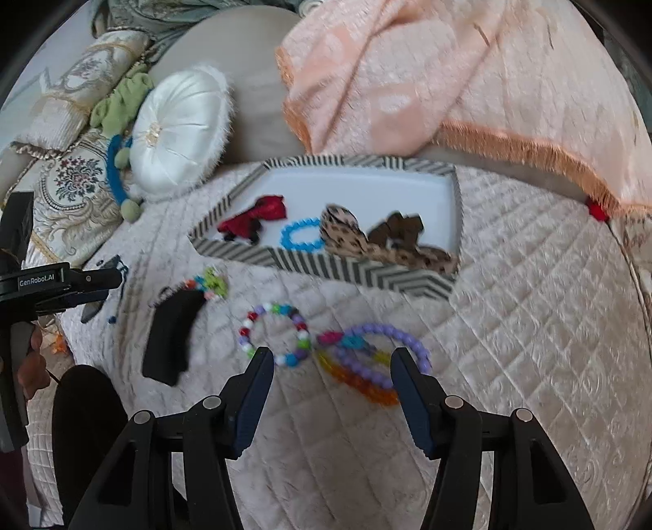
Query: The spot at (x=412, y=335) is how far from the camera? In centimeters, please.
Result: ~20.1 centimeters.
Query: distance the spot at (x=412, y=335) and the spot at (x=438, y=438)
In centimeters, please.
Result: ~14.4 centimeters.
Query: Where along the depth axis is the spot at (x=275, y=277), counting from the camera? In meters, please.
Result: ~0.272 meters.
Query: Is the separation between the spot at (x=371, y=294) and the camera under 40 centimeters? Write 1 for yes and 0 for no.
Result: 1
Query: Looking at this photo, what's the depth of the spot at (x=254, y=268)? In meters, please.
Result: ~0.286 meters.
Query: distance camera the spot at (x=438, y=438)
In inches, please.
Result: ~2.4 inches.
